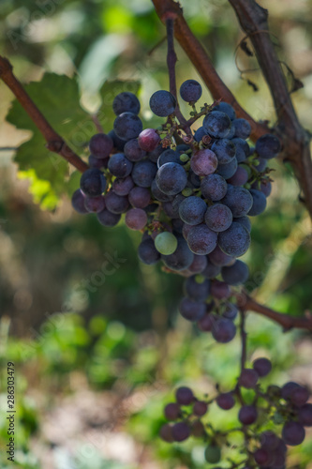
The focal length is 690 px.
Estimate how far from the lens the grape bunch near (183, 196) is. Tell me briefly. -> Depth: 35.5 centimetres.
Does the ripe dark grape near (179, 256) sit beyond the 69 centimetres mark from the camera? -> No
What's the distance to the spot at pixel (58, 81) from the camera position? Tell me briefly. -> 48.5 centimetres from the camera.
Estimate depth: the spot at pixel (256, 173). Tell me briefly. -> About 38.3 centimetres.
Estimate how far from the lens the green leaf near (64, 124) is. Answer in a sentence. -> The camera is 50.1 centimetres from the green leaf near (64, 124).
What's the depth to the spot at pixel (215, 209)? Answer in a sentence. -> The depth is 33.9 centimetres.
